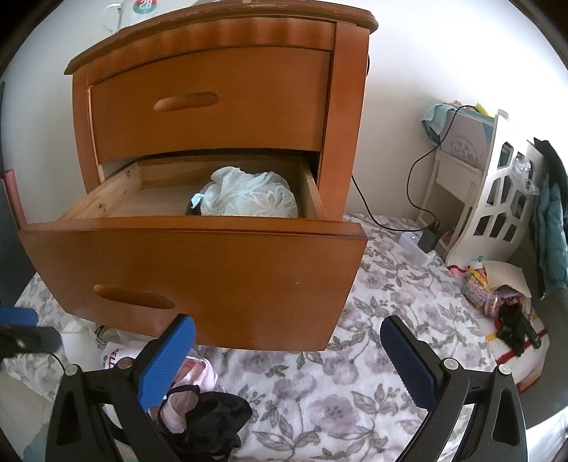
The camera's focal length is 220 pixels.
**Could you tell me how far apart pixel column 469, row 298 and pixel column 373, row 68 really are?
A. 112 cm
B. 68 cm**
B

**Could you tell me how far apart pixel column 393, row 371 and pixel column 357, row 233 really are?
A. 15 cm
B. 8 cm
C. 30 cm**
C

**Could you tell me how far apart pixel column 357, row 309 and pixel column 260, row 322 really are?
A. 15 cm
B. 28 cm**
B

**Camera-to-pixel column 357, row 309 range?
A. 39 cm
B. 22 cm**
A

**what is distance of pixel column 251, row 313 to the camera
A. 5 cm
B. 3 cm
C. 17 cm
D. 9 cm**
C

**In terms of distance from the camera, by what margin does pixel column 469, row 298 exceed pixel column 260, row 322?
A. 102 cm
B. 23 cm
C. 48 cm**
B

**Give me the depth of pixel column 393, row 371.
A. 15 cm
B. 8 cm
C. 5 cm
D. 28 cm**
D

